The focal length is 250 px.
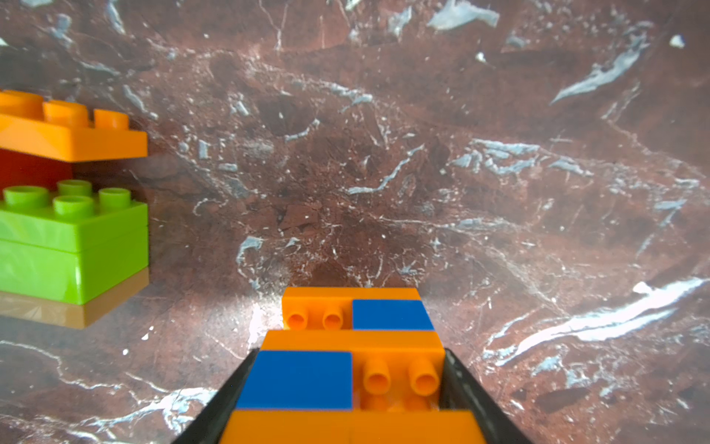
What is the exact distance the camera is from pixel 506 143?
0.346ft

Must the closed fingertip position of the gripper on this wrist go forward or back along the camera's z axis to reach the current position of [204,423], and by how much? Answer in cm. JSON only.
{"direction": "back", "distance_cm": 3.3}

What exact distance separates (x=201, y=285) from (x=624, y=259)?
0.670ft

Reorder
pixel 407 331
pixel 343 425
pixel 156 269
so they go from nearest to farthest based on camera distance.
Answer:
1. pixel 343 425
2. pixel 407 331
3. pixel 156 269

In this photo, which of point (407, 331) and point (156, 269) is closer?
point (407, 331)

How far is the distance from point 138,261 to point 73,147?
53 mm

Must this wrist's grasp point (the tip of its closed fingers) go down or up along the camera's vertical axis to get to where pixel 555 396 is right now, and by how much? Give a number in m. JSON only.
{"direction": "down", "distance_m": 0.043}

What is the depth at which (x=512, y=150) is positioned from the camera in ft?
0.348

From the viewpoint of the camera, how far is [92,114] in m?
0.103

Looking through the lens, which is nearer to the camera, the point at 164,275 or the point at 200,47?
the point at 200,47

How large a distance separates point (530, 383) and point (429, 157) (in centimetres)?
13.1

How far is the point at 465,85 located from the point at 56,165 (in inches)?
6.55

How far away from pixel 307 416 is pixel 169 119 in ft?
0.373

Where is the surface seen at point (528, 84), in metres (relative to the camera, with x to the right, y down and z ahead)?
(0.072, -0.050, 0.100)

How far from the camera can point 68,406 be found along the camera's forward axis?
14.2 cm

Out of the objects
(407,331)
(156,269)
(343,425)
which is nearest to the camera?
(343,425)

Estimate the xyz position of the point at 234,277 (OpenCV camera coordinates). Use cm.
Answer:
(-5.6, 2.7, 12.1)

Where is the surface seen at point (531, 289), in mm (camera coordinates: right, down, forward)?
(90, 33, 123)

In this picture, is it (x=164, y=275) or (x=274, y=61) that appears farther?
(x=164, y=275)

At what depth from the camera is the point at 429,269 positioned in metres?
0.120

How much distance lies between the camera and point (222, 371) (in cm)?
13.5

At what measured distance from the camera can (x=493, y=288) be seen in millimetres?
123

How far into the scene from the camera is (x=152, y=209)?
0.113 m

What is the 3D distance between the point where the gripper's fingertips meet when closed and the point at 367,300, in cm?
2.5

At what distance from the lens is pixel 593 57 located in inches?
3.83

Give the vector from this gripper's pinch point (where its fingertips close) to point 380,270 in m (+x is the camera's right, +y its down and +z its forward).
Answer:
(0.015, -0.027, 0.025)

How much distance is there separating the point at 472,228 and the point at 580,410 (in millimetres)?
127
